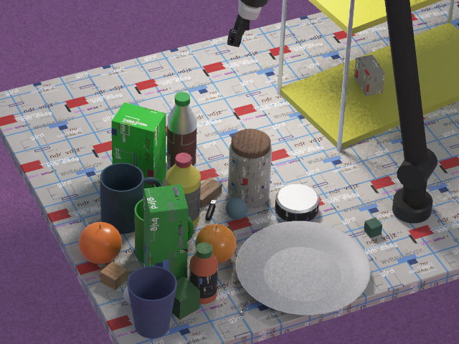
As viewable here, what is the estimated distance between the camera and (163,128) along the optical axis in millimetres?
3431

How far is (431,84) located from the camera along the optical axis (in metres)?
3.75

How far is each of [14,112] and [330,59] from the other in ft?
2.29

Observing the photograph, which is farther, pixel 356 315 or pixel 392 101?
pixel 356 315

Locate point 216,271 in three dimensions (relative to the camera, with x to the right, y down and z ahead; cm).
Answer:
(-2.3, 18.3, 322.9)

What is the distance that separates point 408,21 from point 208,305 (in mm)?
636

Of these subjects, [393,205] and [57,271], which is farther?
[57,271]

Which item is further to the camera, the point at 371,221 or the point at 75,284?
the point at 75,284

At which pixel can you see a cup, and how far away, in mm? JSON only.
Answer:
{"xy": [152, 299], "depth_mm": 3111}

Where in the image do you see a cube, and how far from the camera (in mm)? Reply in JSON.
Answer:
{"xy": [373, 227], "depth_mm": 3395}

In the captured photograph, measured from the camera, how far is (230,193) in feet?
11.35

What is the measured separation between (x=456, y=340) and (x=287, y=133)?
2.472 feet

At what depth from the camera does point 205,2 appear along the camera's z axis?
5052 mm

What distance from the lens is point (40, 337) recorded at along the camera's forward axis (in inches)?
159.09

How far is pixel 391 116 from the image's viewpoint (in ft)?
12.04

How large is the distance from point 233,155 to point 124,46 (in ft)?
5.09

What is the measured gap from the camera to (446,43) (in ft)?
12.68

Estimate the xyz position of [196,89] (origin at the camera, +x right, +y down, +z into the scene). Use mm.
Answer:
(-71, -174, 3741)

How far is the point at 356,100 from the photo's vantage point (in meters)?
3.71
